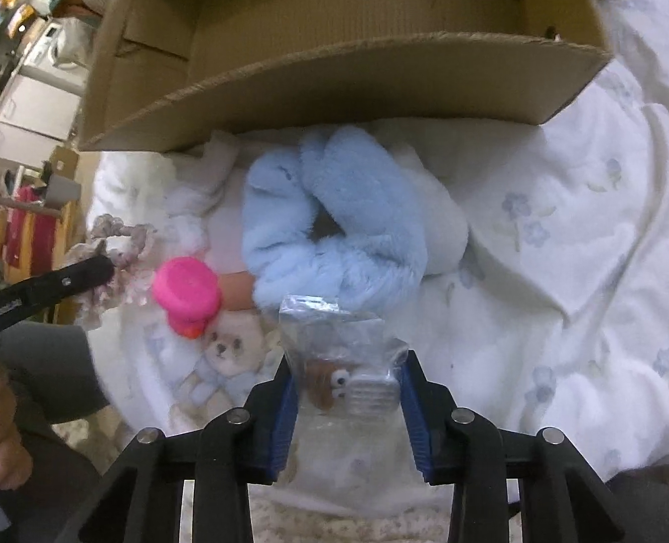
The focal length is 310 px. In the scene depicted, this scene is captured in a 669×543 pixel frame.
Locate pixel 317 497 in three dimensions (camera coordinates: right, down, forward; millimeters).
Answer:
(-13, 146, 159)

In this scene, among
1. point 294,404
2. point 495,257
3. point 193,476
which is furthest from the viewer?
point 495,257

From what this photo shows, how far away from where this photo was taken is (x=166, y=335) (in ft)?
0.671

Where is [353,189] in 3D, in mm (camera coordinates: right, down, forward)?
(7, -32, 116)

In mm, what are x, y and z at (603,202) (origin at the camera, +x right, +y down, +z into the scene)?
(139, -38, 111)

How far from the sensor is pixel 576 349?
4.34 inches

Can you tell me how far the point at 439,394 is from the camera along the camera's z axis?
0.085 m

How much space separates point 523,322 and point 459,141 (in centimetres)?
9.6

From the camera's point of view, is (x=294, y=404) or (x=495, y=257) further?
(x=495, y=257)

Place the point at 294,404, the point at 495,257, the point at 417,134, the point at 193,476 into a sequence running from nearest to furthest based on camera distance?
the point at 193,476 → the point at 294,404 → the point at 495,257 → the point at 417,134

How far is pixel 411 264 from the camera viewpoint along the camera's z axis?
0.117 meters

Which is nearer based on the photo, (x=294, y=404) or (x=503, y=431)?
(x=503, y=431)

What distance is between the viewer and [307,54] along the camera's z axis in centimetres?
7.7

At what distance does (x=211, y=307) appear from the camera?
172 millimetres

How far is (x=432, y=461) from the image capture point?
0.061 metres

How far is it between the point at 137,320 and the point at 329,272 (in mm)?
196

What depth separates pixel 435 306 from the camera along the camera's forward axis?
5.53 inches

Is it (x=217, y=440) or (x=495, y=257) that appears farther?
(x=495, y=257)

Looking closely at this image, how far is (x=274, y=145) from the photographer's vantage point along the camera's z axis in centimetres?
17.4

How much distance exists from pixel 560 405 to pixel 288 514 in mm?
210

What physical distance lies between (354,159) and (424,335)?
8.7cm

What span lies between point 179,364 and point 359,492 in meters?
0.151

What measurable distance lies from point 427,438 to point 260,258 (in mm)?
99
